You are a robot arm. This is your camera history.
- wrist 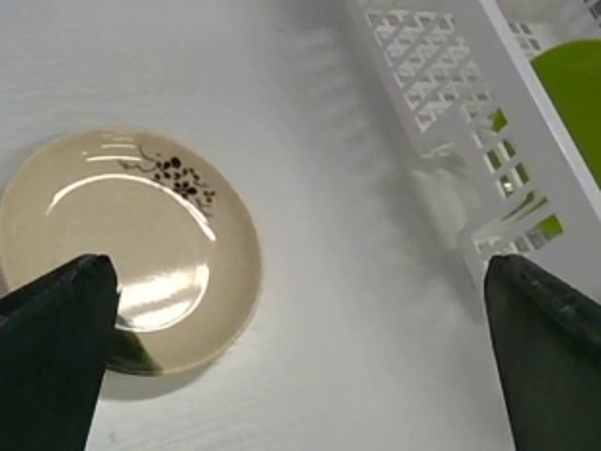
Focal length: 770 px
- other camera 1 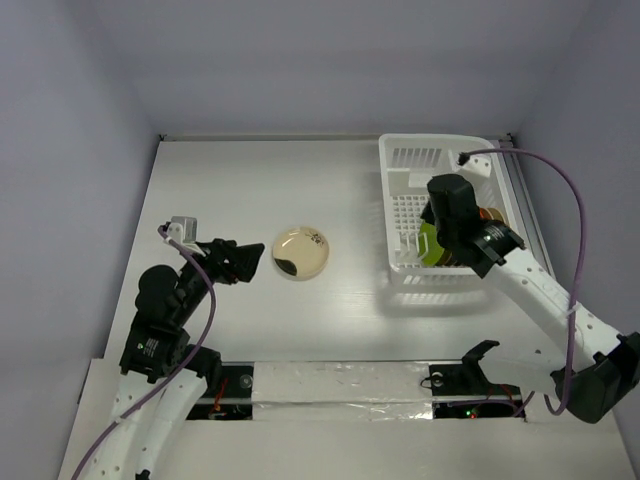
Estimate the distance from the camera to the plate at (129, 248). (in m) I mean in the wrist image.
0.437 meters
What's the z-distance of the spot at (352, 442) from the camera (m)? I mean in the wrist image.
0.451 meters
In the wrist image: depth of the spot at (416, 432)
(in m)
0.475 meters
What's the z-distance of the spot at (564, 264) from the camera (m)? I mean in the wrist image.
0.452 meters
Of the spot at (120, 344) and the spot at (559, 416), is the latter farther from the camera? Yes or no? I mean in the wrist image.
no
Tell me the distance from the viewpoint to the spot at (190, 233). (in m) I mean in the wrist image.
0.463 meters
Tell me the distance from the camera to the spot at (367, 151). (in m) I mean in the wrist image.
0.573 meters
